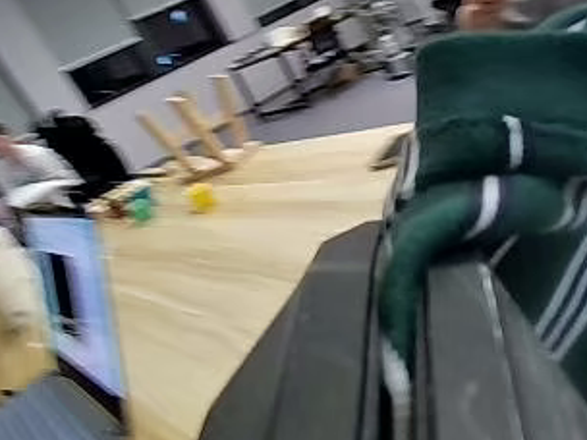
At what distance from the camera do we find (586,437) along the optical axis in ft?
0.19

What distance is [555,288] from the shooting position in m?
0.10

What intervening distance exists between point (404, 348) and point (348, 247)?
0.02 m

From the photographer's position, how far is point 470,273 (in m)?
0.07

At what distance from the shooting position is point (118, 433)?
633mm

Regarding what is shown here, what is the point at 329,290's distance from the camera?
0.07 metres

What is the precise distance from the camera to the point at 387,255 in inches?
3.07

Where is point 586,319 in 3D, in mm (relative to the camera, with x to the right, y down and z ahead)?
(55, 19, 104)

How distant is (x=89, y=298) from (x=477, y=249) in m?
0.66

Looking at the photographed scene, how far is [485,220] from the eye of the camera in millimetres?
83

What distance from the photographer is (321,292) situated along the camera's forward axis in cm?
7.5

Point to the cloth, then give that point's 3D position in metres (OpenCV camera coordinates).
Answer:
(481, 157), at (0.030, -0.010, 0.088)

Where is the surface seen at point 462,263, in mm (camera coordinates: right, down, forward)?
(22, 6, 75)
